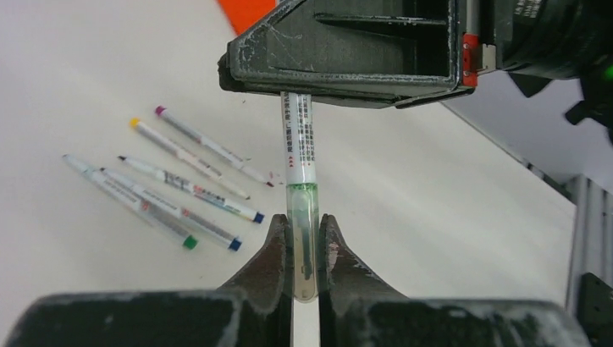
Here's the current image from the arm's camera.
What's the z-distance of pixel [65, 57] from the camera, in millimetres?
About 359 mm

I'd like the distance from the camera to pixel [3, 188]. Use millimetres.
About 274 mm

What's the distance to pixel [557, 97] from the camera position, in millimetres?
About 534 mm

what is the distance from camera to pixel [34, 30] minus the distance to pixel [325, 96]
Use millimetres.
About 230 mm

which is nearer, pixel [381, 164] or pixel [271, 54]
Pixel [271, 54]

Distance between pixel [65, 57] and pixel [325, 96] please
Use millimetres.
About 340 mm

